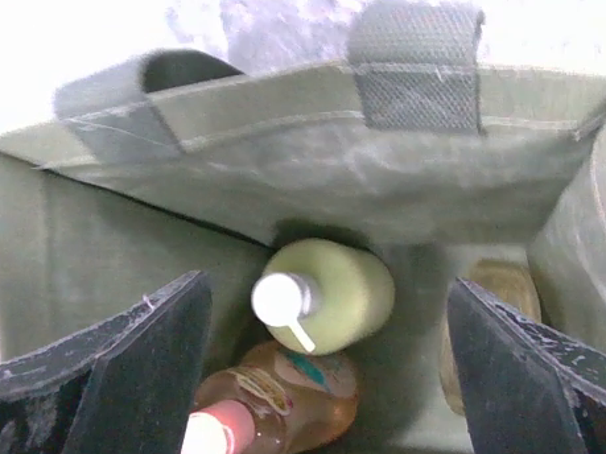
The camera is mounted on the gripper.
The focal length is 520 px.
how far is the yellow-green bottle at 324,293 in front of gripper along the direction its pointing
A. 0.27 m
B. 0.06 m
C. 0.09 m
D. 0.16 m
C.
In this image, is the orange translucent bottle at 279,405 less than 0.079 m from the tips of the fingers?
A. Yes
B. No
B.
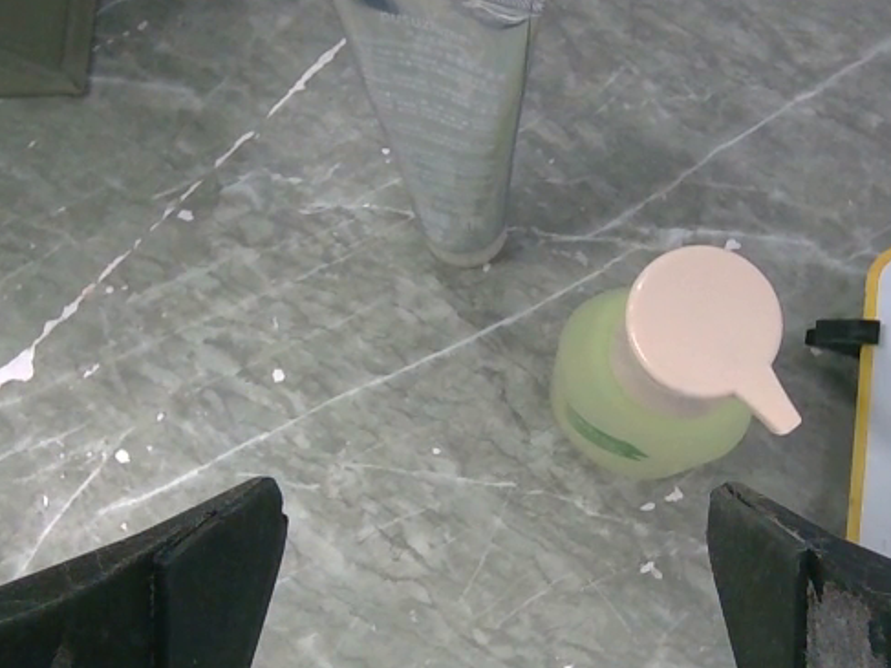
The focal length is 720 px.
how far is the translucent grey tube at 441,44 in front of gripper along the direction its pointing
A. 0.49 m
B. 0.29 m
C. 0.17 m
C.
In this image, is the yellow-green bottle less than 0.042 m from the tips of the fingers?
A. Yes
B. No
B.
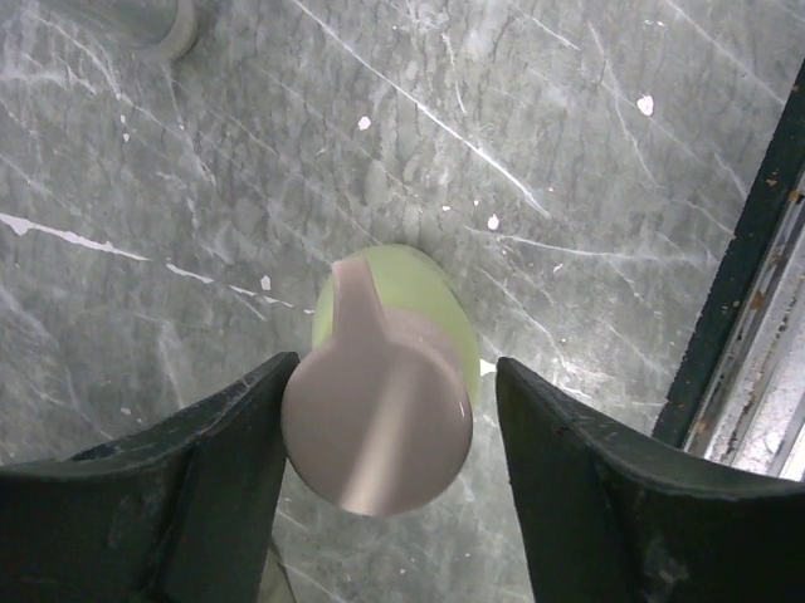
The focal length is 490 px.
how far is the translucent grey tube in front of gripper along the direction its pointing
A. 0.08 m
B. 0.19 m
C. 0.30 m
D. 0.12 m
B.
